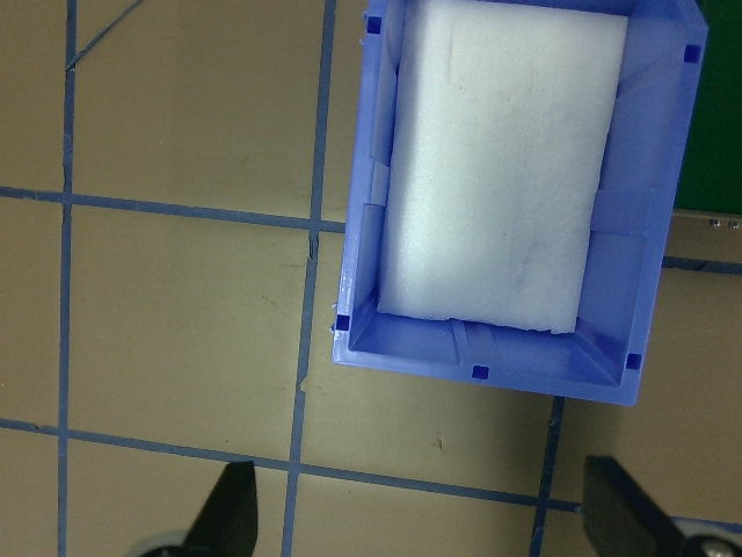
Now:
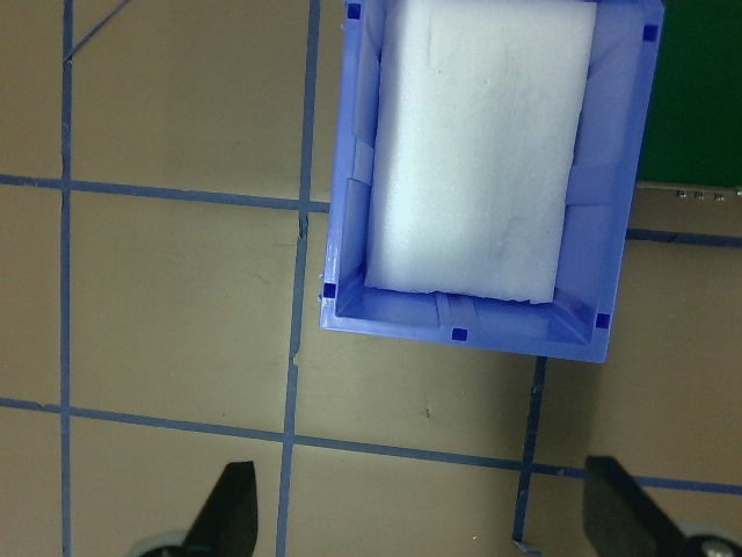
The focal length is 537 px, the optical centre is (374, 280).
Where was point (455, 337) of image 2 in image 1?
[475, 375]
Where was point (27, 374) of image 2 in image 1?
[23, 393]
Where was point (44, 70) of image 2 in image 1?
[47, 79]
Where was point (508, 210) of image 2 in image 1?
[530, 235]
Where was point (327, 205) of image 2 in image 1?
[340, 227]
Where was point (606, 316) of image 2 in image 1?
[638, 356]
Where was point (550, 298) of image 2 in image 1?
[572, 329]
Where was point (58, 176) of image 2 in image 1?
[59, 190]
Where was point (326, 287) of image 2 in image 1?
[339, 318]
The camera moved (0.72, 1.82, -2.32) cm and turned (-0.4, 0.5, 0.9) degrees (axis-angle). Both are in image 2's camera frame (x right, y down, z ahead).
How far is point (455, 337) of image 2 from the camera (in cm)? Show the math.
In image 1: (475, 375)
Lens distortion: small
With the camera's turn undone = (475, 375) rotated by (0.4, -0.5, -0.9) degrees = (471, 369)
Parallax in y = 369 − 337 = 32 px
Pixels from centre = 369 − 280 = 89 px
Depth = (focal length × move down − pixels from centre × move ahead) ÷ parallax = (537 × 1.82 − 89 × (-2.32)) ÷ 32 = (977.34 − (-206.48)) ÷ 32 = 1183.82 ÷ 32 = 37.0 cm
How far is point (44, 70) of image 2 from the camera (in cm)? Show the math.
In image 1: (47, 79)
Lens distortion: small
With the camera's turn undone = (47, 79) rotated by (0.4, -0.5, -0.9) degrees = (36, 79)
Parallax in y = 79 − 70 = 9 px, too small to triangulate
Depth by eye ≈ 50.8 cm
